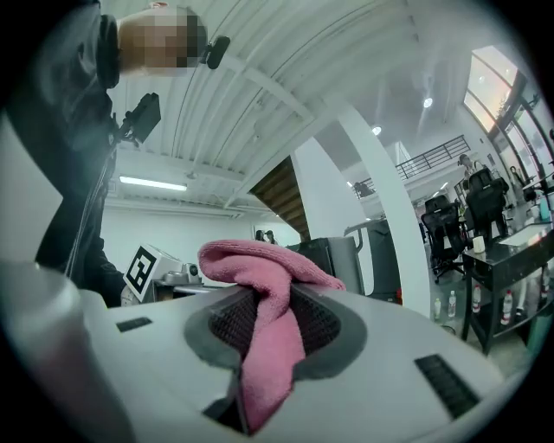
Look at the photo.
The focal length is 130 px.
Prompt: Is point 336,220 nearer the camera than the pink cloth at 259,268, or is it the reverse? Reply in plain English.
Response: In the comparison between point 336,220 and the pink cloth at 259,268, the closer to the camera is the pink cloth at 259,268.

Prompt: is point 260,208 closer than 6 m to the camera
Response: yep

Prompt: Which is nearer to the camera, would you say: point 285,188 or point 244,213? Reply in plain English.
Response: Between point 285,188 and point 244,213, the one more in the foreground is point 285,188.

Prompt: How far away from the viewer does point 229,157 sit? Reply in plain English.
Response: Along the camera's viewing axis, point 229,157 is 2.17 m out.

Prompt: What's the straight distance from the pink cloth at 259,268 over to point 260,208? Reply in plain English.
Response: Between the pink cloth at 259,268 and point 260,208, the distance is 3.97 m.

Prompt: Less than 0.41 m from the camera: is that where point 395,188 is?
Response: nope

